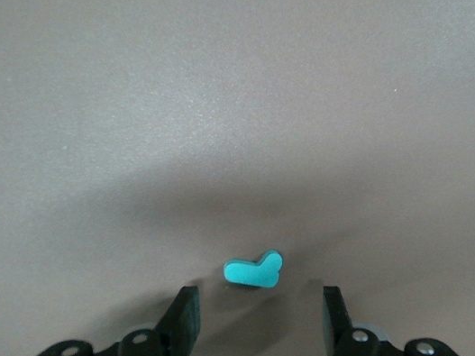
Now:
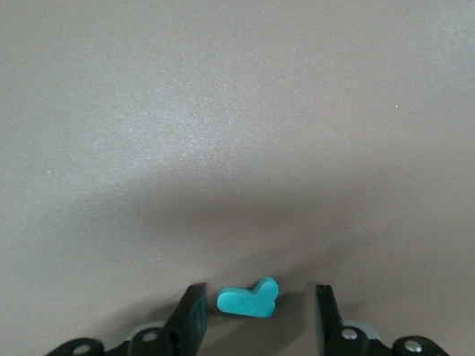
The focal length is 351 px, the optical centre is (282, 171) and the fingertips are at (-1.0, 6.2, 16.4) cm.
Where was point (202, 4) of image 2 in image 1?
out of view
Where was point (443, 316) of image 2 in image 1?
[440, 296]
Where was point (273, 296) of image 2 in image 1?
[277, 267]
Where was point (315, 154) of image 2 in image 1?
[318, 135]
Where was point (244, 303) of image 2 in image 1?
[250, 273]
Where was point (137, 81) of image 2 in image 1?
[147, 63]
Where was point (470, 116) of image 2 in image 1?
[465, 100]
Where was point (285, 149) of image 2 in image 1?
[289, 129]
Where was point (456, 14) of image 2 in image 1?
[453, 2]
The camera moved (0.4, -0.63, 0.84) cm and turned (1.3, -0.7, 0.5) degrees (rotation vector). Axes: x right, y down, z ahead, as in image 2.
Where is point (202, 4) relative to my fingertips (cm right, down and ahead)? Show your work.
In image 1: out of view, so can't triangulate
Depth by eye ≈ 15.6 cm
Right of the camera = (x - centre x) * depth / focal length = (202 - 282) * 15.6 / 351 = -3.6 cm
Down from the camera = (y - centre y) * depth / focal length = (4 - 171) * 15.6 / 351 = -7.4 cm
Offset = (right, down, depth) - fingertips = (-3.6, -7.4, 15.6) - (-1.0, 6.2, 16.4) = (-2.6, -13.6, -0.8) cm
Would the fingertips close on that exact spot? no
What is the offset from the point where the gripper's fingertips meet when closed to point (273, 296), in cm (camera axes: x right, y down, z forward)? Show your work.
In image 1: (277, 267)
Lens distortion: small
With the camera's turn undone = (277, 267) rotated by (-1.3, 0.7, -0.5) degrees = (282, 276)
Disparity in y = 276 - 296 = -20 px
Pixels from centre = 276 - 171 = 105 px
Depth = (focal length * move down - pixels from centre * move ahead) / disparity = (351 * (-0.63) - 105 * 0.84) / (-20) = (-221.13 - 88.2) / (-20) = -309.33 / (-20) = 15.5 cm
Right of the camera = (x - centre x) * depth / focal length = (273 - 282) * 15.5 / 351 = -0.4 cm
Down from the camera = (y - centre y) * depth / focal length = (296 - 171) * 15.5 / 351 = 5.5 cm
Offset = (right, down, depth) - fingertips = (-0.4, 5.5, 15.5) - (-1.0, 6.2, 16.4) = (0.6, -0.7, -0.9) cm
Would the fingertips close on that exact spot? yes
